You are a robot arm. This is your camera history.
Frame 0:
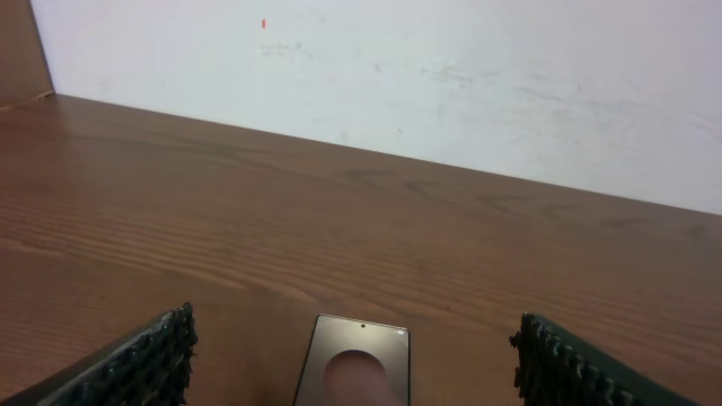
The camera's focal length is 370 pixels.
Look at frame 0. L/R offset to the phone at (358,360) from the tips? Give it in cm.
0.4 to the left
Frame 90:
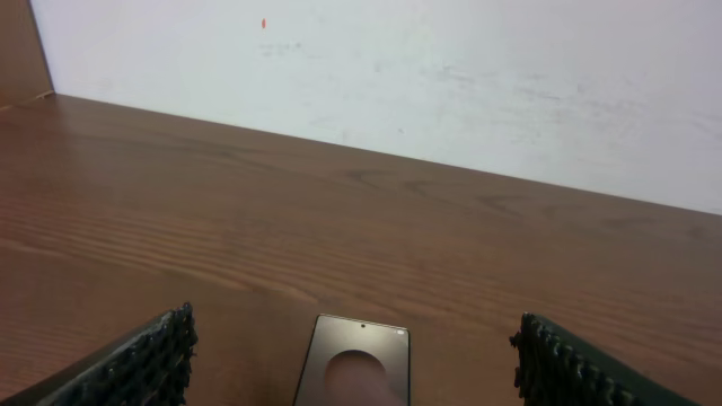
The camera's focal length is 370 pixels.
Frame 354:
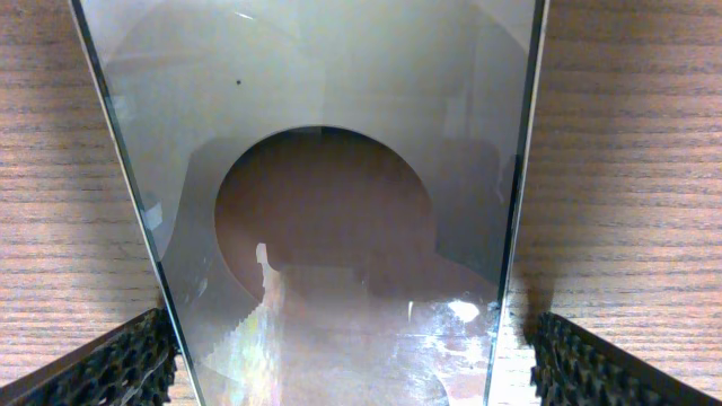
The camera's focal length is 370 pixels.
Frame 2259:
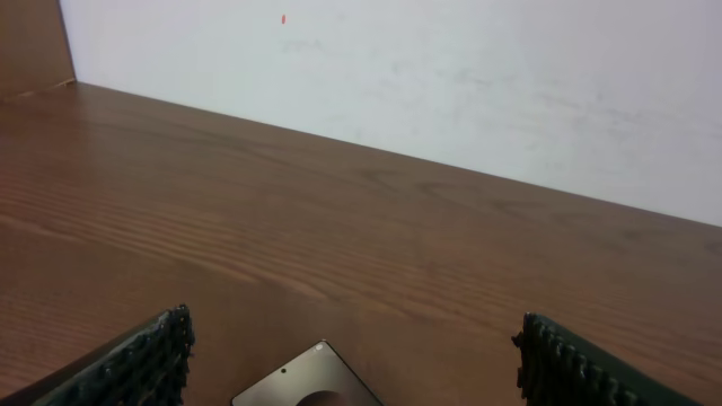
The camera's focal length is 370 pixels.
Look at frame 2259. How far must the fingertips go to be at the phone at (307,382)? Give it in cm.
17.3
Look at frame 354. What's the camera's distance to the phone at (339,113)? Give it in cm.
7.1
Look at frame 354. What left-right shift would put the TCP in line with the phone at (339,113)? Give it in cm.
0.4 to the left
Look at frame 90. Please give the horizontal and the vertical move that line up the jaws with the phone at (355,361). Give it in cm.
0.6 to the left / 15.8 down
